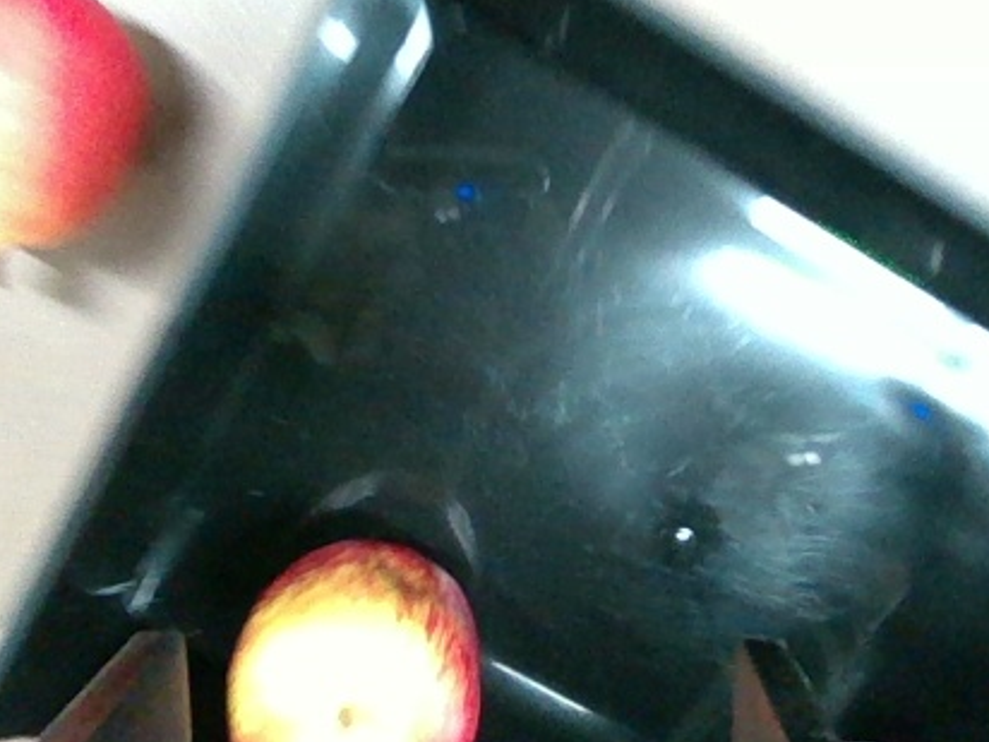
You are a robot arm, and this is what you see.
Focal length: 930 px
Query: How far is the apple seen at (351, 687) from my fingertips?
Result: 3.3 inches
